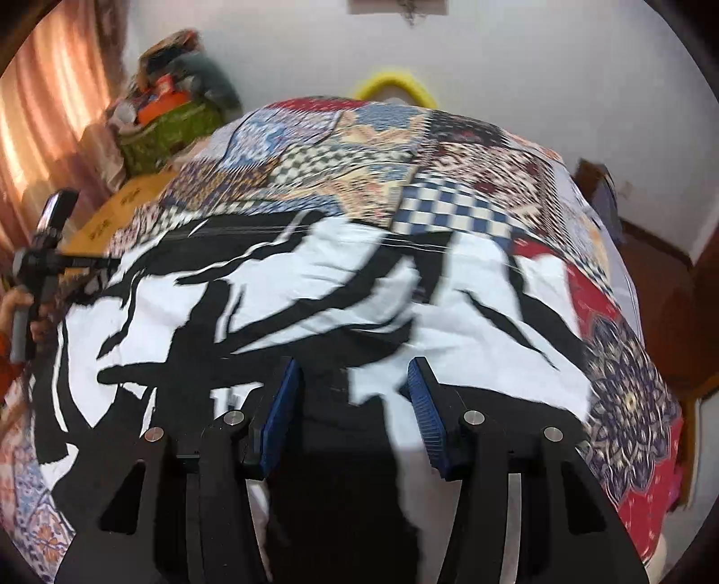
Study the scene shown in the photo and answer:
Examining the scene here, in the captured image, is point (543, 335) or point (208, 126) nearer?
point (543, 335)

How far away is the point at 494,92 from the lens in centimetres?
81.9

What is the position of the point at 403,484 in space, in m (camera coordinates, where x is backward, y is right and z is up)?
(-0.086, 0.019, -0.070)

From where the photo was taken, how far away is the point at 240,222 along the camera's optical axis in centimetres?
19.3

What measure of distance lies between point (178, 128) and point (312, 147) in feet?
3.877

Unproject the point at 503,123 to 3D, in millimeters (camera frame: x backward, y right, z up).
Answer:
(-920, 682, 781)

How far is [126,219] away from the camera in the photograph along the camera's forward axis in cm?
48.8

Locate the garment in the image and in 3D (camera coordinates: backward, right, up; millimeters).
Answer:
(314,287), at (-144, -19, 6)

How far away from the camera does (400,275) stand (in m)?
0.141

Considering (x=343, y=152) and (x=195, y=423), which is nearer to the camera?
(x=195, y=423)

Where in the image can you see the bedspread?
(629, 359)

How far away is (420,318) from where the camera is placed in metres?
0.125

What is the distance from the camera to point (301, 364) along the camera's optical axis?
0.397 ft

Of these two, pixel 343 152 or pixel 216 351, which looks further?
pixel 343 152

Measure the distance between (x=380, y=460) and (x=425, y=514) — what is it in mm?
29

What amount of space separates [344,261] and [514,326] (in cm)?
9.5

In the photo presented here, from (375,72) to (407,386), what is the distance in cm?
132.4

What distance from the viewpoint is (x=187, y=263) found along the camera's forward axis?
0.585 feet

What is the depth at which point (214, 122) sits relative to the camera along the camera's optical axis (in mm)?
1200
